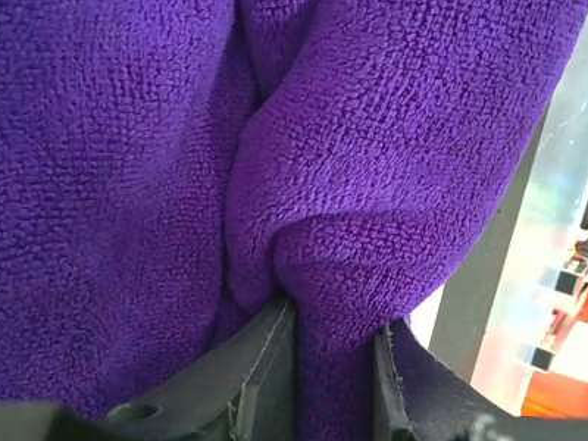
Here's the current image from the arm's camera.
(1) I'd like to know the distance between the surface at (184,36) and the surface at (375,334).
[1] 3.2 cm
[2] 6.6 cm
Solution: 2
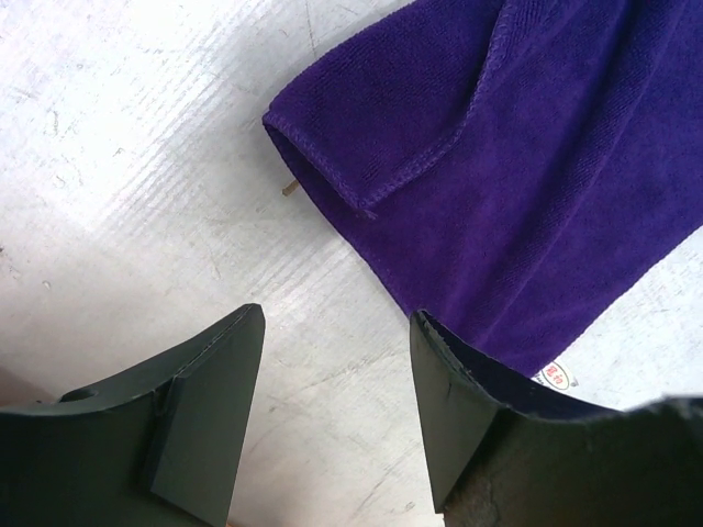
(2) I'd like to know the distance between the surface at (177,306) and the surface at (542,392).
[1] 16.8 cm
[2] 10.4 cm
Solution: 1
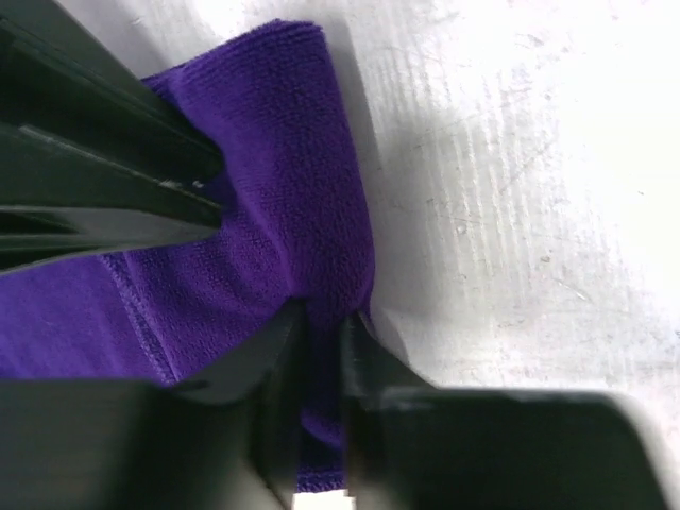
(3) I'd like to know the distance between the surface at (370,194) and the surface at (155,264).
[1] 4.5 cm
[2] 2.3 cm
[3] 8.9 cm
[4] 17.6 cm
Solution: 3
